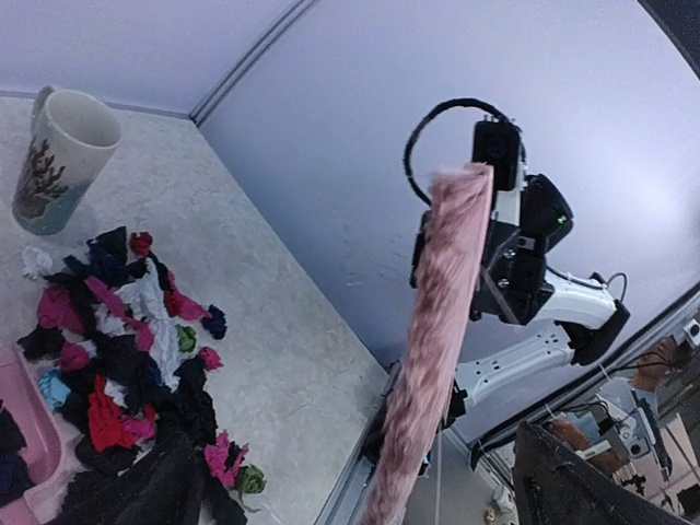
**Question:** the depth at point (136, 103) in millimeters?
**Answer:** Approx. 651 mm.

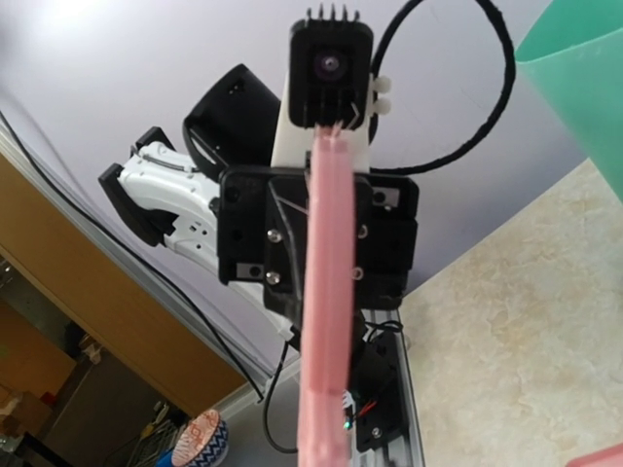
**Question:** the depth at point (550, 288) in millimeters?
**Answer:** Approx. 532 mm.

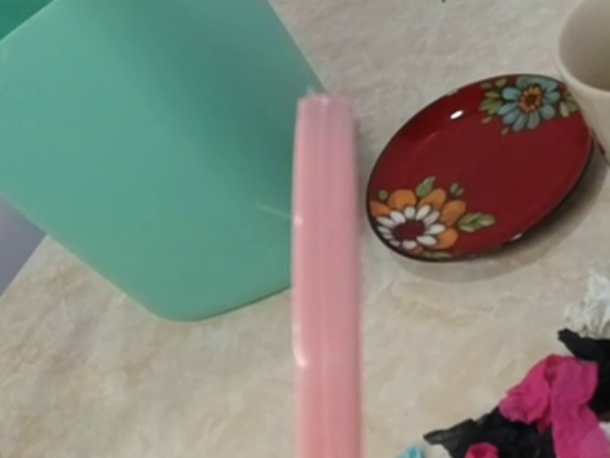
**Question:** the depth at point (272, 335) in millimeters?
**Answer:** Approx. 528 mm.

